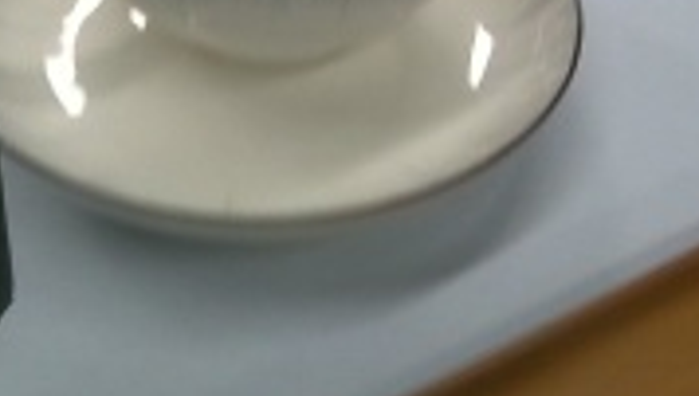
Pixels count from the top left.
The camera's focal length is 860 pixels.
point (410, 103)/point (206, 221) closer to camera: point (206, 221)
distance from camera to point (602, 194): 23.5cm
distance from camera to point (520, 303): 21.1cm
point (563, 13) depth value: 23.8cm
point (268, 190) depth (from camera): 21.7cm
camera depth of point (29, 237): 20.7cm
point (29, 237)–point (206, 221) distance: 5.3cm
point (563, 13) distance from point (268, 190): 9.6cm
